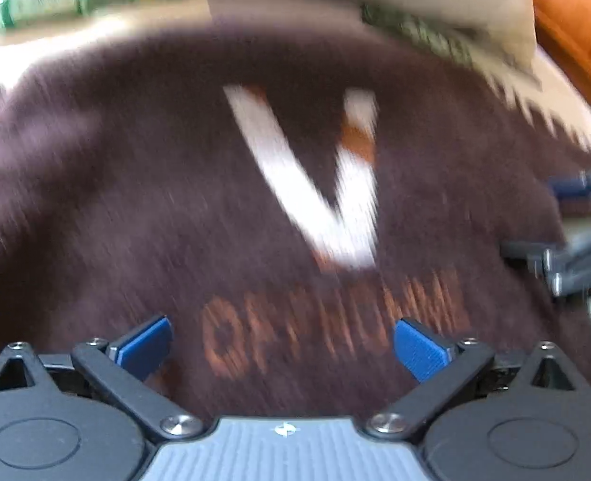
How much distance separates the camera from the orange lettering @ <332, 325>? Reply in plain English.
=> It's 17.3 centimetres away.
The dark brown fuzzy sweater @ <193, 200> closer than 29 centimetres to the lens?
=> yes
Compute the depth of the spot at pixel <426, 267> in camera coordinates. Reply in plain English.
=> 20.1 centimetres or so.
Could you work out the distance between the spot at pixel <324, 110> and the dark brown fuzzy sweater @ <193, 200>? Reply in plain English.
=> About 10.6 centimetres.
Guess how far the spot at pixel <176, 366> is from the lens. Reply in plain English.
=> About 14.7 centimetres from the camera.
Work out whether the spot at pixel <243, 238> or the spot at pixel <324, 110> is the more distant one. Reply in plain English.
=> The spot at pixel <324, 110> is the more distant one.
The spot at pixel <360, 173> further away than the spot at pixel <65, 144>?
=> yes
